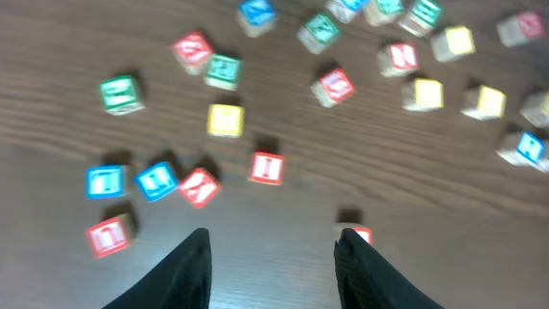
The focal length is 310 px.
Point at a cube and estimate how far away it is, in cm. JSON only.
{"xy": [332, 88], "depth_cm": 34.8}
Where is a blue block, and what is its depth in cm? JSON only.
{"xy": [156, 180], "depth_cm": 31.1}
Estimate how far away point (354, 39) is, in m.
0.391
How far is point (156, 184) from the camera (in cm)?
31.0
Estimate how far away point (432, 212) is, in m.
0.383
